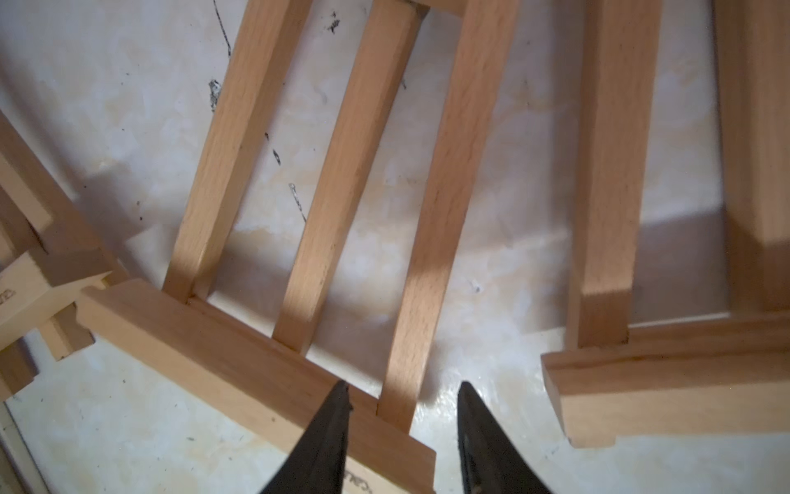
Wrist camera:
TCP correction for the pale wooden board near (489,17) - right: 3.3 cm, then up: 11.2 cm
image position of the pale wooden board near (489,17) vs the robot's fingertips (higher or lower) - higher
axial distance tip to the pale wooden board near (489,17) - 6.4 cm
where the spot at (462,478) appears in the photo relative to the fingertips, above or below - below
